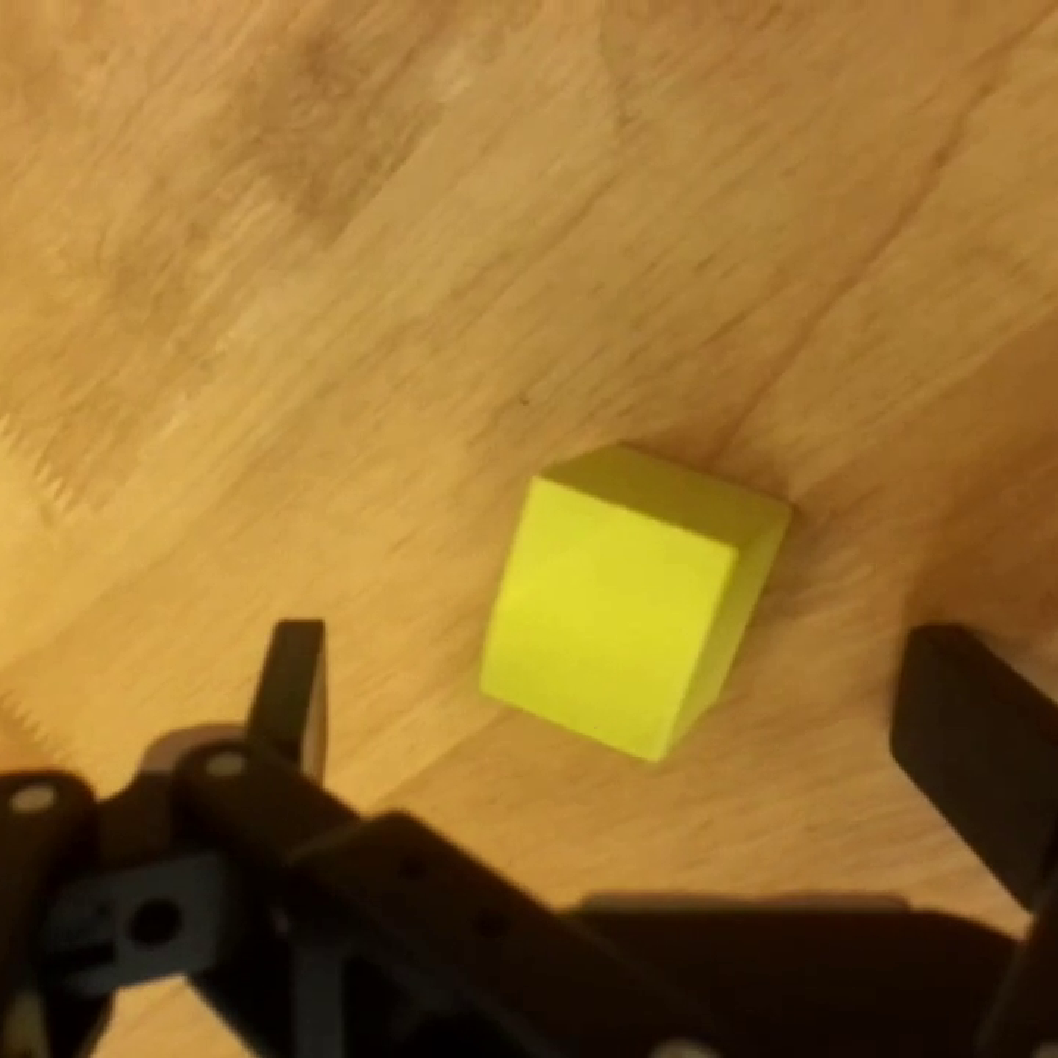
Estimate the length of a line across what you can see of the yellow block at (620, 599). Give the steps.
Physical size ≈ 4.1 cm
Edges: (568, 730), (675, 464)
Apparent size = √((675 - 568)² + (730 - 464)²) = 287 px
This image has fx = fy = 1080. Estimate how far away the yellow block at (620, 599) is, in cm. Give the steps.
Depth = focal length · physical size / apparent size = 1080 · 4.1 / 287 = 15.4 cm
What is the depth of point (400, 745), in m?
0.199
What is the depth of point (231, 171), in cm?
17.7
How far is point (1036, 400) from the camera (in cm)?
14.2
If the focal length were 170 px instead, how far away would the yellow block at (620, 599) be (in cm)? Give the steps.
Depth = focal length · physical size / apparent size = 170 · 4.1 / 287 = 2.4 cm
